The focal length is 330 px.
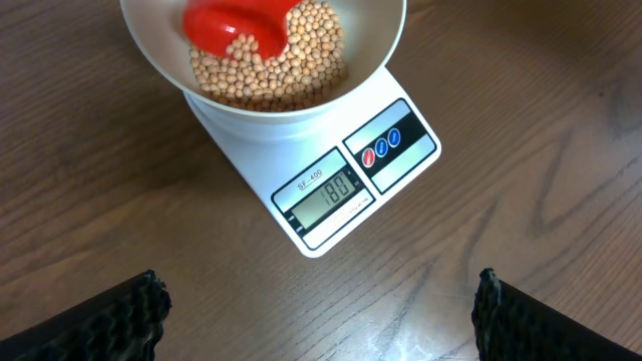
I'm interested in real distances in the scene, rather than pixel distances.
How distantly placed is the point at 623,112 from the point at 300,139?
338 millimetres

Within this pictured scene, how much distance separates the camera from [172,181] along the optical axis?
26.2cm

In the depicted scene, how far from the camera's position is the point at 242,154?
0.250 metres

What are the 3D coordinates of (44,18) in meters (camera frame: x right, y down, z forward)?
(-0.234, -0.136, 0.271)

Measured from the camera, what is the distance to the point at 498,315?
87 millimetres

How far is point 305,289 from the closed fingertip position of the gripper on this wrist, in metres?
0.175

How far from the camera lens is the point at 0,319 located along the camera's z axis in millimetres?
231

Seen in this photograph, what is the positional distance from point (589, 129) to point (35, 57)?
1.668 feet

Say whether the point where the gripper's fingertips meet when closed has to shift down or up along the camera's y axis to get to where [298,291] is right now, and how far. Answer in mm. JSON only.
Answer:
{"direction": "down", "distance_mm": 55}

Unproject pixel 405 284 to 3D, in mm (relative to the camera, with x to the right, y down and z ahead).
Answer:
(69, 87, 273)

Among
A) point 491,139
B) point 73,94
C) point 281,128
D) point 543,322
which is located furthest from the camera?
point 491,139

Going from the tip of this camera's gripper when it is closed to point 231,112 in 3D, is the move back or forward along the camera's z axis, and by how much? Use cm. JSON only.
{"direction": "forward", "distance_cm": 8.3}

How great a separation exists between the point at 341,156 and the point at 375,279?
0.105 metres

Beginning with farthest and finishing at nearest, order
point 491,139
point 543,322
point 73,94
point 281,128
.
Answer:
1. point 491,139
2. point 73,94
3. point 281,128
4. point 543,322

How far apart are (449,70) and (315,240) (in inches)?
8.20

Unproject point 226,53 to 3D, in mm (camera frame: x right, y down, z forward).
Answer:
(-71, -92, 234)

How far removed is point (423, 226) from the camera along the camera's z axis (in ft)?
0.931

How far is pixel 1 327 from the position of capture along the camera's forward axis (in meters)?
0.230

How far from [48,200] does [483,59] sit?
15.75 inches

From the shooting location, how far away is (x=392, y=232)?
28.0 centimetres

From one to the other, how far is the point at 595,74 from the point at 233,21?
0.363 m

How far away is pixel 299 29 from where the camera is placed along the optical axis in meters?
0.251

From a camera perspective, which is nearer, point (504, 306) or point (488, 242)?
point (504, 306)

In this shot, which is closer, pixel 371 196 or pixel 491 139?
pixel 371 196

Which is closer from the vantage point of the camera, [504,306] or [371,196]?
[504,306]

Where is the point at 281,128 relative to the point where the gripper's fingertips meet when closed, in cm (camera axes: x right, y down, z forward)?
(-3.1, -7.2, 14.6)

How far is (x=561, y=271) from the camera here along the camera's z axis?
11.57 inches
